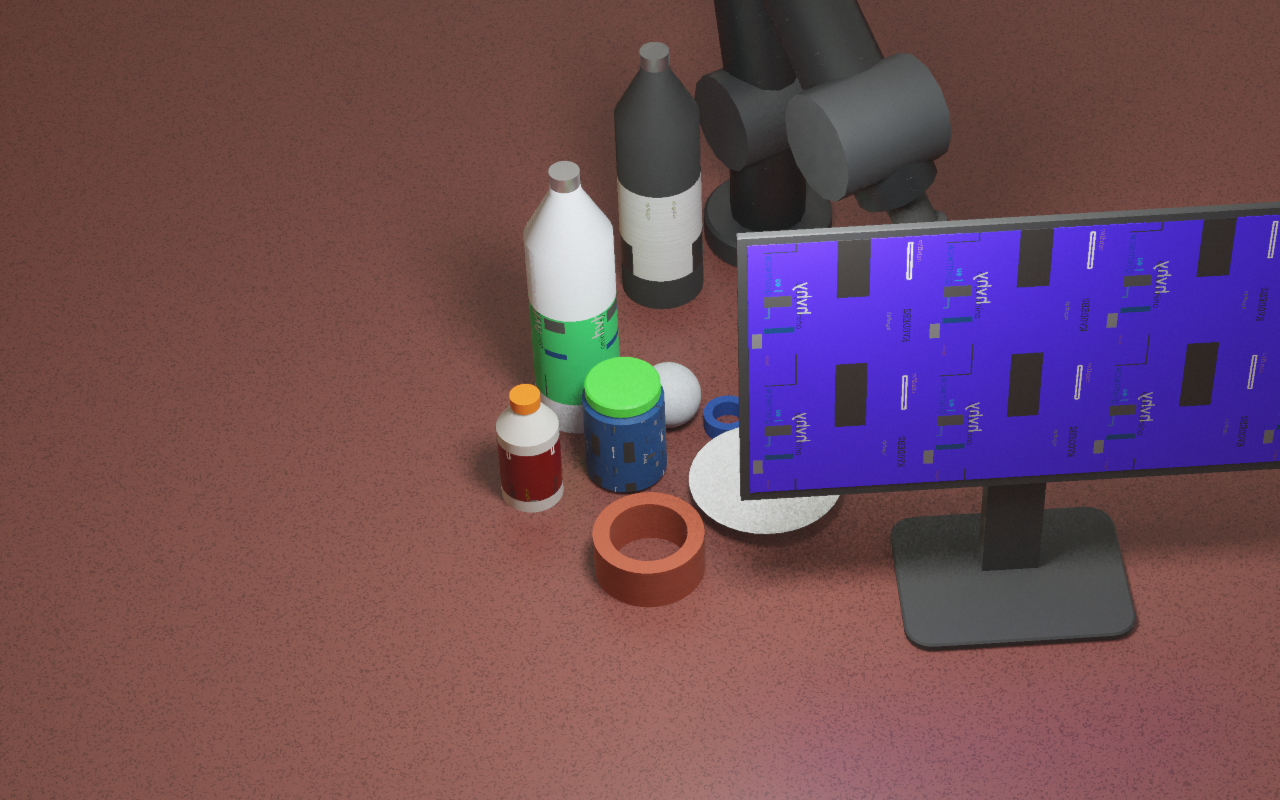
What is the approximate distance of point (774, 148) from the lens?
3.014 metres

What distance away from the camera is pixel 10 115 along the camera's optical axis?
336.5 centimetres

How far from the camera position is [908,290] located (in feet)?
8.236

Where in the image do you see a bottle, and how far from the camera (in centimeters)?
[659,185], 296.4 centimeters

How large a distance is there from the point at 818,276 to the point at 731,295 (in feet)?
1.983

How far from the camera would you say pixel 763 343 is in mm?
2545

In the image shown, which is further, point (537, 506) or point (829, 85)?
point (537, 506)

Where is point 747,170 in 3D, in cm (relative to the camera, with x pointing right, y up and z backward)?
(11.4, 24.4, -306.3)

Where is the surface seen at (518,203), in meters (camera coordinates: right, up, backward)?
(-0.136, 0.220, -3.218)

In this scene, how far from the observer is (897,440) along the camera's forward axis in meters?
2.637

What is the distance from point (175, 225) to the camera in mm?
3211

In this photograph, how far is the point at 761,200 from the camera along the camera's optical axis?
3.084 meters

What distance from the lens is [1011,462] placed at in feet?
8.743

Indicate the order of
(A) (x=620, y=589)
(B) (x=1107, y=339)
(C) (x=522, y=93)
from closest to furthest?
(B) (x=1107, y=339), (A) (x=620, y=589), (C) (x=522, y=93)

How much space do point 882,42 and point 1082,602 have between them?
91.5 centimetres

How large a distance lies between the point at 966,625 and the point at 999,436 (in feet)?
0.666

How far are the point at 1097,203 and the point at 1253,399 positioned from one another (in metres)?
0.604

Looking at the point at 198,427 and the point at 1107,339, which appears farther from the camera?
the point at 198,427
